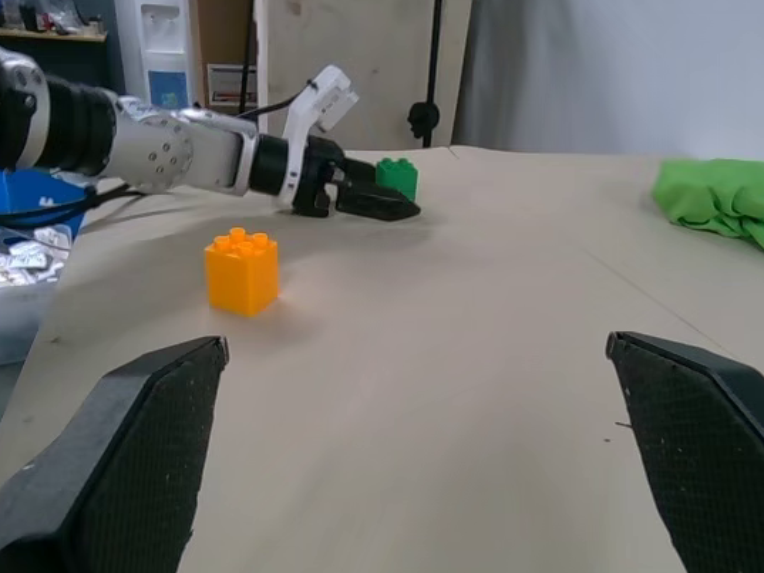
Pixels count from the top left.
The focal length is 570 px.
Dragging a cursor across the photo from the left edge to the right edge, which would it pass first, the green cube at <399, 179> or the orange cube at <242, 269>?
The orange cube

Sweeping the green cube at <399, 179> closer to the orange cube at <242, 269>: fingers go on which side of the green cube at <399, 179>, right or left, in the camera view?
Right

